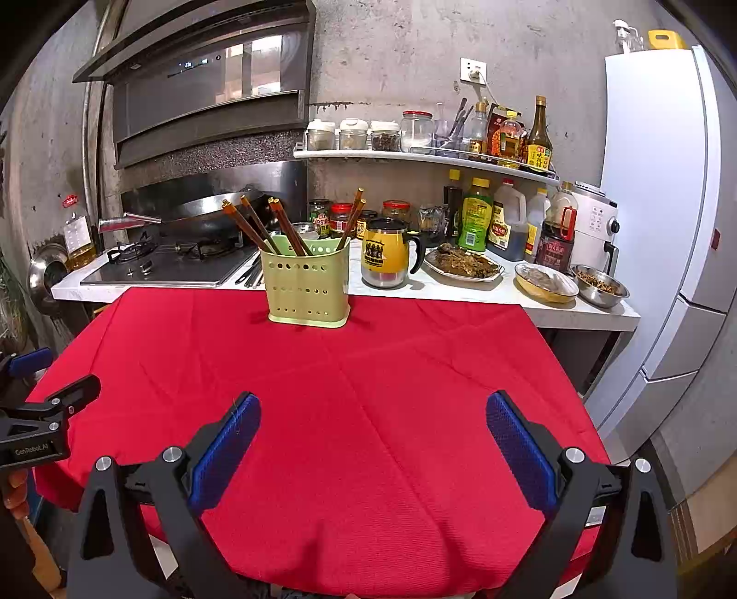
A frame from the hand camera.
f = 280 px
Prompt: Would the point at (443,414) be more than 6in from the camera in this shot? Yes or no?
Response: yes

Prompt: Which lies at a shorter distance from the camera: the point at (317,197) or the point at (355,531)?
Response: the point at (355,531)

Prompt: Can you tell how far the point at (161,241) is from the camera in inches?
Response: ~33.4in

Prompt: I want to know how far the point at (220,130) is from the camera. [inches]
Response: ~27.6in

Prompt: Nearer to camera: the point at (503,183), or the point at (143,290)?
Response: the point at (143,290)

Prompt: How far would I have to move to get from the point at (355,531) to the point at (503,183) in a straight line in inches?
Response: ~37.1in

Prompt: Distance between the point at (161,241) and the point at (220,130) please
[inches]
Response: ~18.7in

